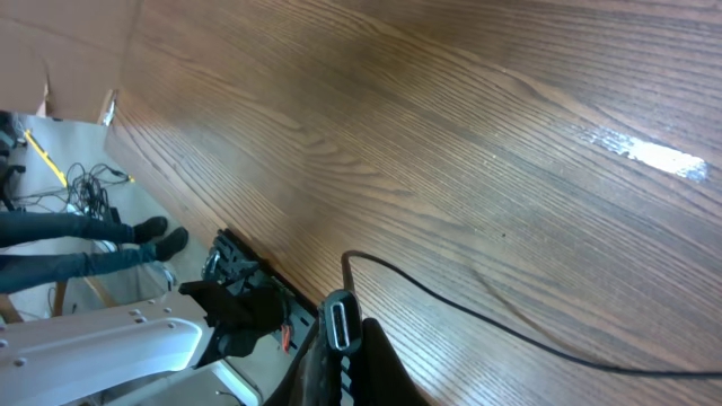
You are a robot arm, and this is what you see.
### what depth is the spot at <514, 342> at
Answer in millimeters.
378 millimeters.

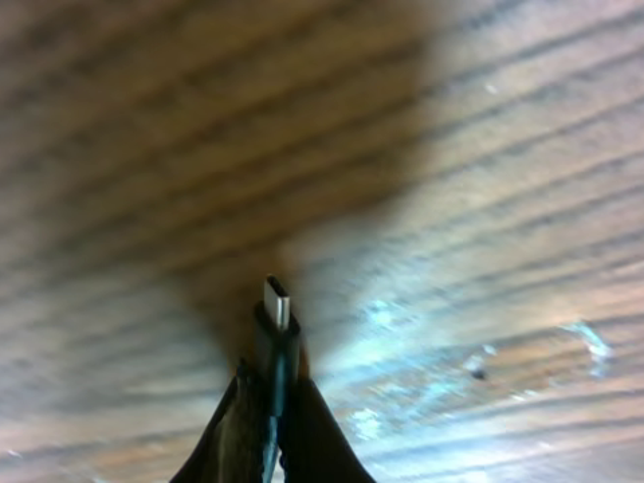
### what depth is the spot at <44, 101> at
Answer in millimeters.
65 millimeters.

